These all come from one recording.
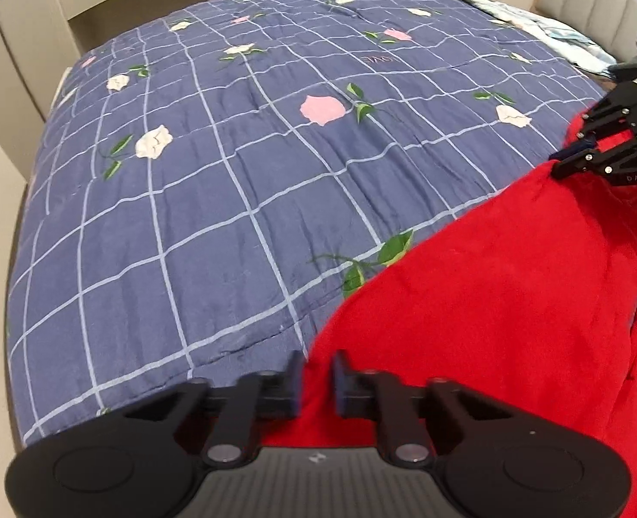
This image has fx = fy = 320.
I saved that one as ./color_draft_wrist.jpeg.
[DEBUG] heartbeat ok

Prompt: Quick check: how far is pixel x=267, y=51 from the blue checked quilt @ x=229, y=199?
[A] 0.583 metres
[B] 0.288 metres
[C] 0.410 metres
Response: B

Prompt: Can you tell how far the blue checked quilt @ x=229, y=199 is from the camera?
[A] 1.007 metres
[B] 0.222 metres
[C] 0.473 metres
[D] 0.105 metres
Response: B

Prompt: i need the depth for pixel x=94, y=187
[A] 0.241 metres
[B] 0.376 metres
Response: A

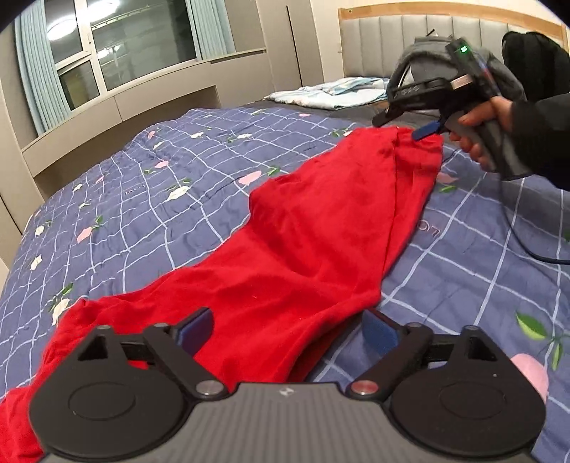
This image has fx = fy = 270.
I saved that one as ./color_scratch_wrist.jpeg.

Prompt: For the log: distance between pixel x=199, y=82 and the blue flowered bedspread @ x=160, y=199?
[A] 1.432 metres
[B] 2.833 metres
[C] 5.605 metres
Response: A

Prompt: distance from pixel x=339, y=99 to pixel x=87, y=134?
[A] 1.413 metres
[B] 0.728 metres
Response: A

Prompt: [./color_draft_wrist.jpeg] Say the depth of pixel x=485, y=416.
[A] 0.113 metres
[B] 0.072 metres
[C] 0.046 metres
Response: B

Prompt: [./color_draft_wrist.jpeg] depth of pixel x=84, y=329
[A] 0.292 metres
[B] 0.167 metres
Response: B

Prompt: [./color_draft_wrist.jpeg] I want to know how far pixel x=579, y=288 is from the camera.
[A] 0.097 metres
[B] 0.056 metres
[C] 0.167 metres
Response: C

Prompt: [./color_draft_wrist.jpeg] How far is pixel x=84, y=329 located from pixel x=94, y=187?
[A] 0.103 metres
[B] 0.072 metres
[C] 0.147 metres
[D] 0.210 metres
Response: C

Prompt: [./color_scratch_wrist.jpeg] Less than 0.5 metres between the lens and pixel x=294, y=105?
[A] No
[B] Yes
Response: A

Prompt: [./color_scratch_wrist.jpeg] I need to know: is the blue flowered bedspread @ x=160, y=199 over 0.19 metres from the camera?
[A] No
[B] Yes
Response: B

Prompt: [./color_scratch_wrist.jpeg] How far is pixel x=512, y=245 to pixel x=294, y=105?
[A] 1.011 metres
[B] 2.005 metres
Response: A

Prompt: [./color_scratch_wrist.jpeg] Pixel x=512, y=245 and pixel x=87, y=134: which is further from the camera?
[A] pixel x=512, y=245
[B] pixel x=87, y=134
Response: B

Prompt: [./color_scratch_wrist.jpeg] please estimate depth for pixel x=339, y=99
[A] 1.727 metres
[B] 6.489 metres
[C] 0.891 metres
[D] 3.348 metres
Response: C

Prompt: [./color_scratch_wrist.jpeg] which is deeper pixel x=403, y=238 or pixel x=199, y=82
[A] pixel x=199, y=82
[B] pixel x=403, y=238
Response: A

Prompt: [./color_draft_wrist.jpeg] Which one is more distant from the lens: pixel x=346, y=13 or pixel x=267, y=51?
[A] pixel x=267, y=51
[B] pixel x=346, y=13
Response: B

